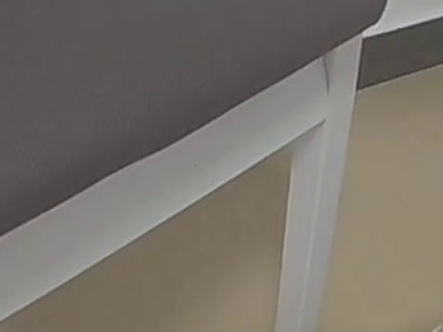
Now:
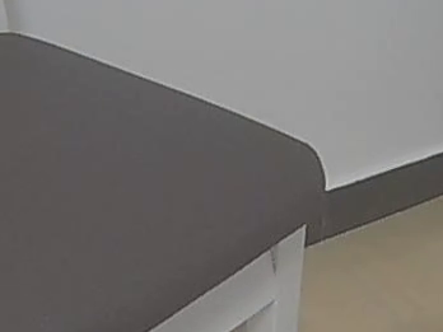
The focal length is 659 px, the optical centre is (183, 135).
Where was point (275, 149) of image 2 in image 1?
out of view
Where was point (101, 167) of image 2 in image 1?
out of view
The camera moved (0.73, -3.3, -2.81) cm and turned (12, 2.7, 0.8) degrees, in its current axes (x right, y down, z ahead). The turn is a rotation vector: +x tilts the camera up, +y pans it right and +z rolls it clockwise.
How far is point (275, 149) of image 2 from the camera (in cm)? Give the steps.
In image 1: out of view, so can't triangulate
Depth by eye ≈ 37.0 cm
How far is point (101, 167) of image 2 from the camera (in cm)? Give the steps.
In image 1: out of view, so can't triangulate
Depth by eye ≈ 35.9 cm
